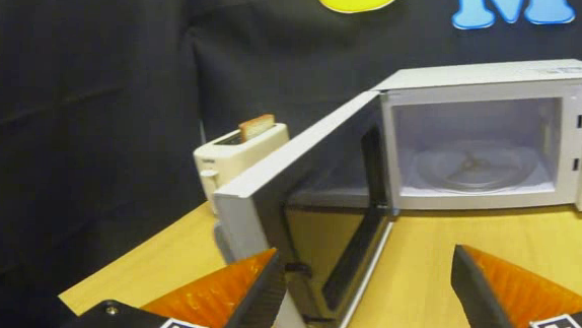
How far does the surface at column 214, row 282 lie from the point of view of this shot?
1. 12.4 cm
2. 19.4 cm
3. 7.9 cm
1

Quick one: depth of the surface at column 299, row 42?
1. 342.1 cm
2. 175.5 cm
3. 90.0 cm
3

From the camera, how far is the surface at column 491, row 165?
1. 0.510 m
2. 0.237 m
1

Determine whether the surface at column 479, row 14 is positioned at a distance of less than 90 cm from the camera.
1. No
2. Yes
2

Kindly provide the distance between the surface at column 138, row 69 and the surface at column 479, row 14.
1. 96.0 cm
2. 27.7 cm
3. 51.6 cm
1

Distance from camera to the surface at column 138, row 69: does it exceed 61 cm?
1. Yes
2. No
1

